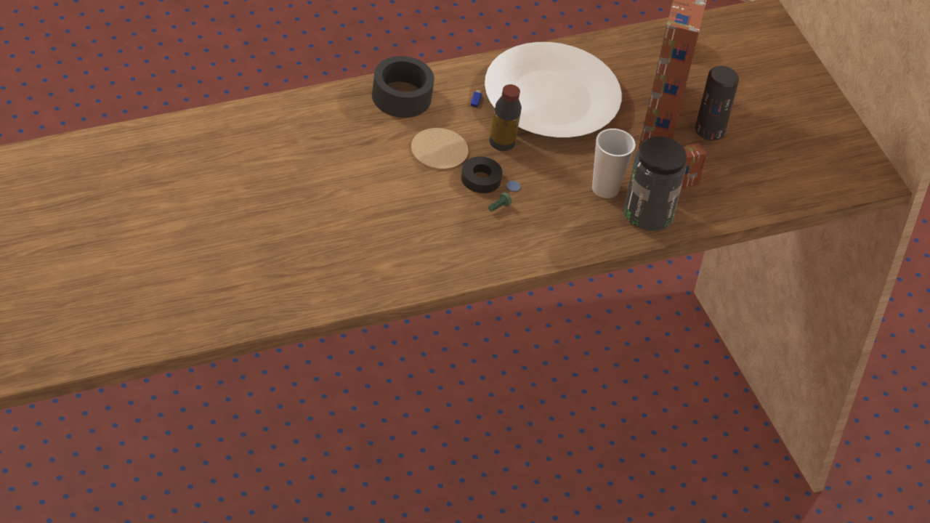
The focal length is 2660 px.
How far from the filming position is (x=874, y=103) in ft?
15.137

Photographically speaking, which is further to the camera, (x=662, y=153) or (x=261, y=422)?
(x=261, y=422)

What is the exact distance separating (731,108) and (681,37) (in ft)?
0.833

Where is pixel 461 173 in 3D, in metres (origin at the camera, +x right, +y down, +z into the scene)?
(-0.005, -0.148, 4.446)

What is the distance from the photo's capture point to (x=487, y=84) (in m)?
4.583

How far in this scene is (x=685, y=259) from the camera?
18.155 feet

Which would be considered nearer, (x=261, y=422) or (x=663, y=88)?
(x=663, y=88)

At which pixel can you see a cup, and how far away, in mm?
(611, 161), 4387 mm

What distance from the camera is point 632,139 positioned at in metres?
4.408

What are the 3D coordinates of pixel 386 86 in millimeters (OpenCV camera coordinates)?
(-133, -298, 4516)

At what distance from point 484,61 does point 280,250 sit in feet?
1.951

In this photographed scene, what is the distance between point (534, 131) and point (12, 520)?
48.48 inches

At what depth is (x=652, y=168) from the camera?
4.318 m

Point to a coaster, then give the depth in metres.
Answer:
[439,149], 4.489 metres

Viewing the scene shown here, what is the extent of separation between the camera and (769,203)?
4498 millimetres

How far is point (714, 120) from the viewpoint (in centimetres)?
454.7

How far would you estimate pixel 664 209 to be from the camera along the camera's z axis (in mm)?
4381

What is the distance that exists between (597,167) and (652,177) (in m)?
0.126

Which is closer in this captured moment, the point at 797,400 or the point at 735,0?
the point at 797,400
